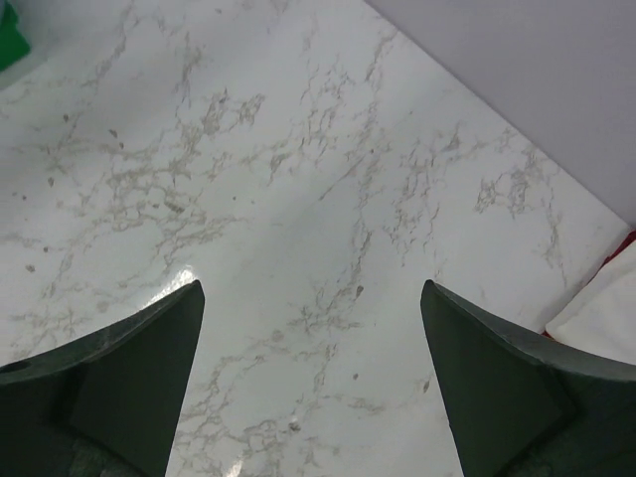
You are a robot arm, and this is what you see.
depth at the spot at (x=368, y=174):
49.3 centimetres
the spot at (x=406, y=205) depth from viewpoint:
48.6 centimetres
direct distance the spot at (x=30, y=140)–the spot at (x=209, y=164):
21.7 centimetres
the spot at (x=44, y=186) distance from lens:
45.3 centimetres
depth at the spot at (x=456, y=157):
51.0 centimetres
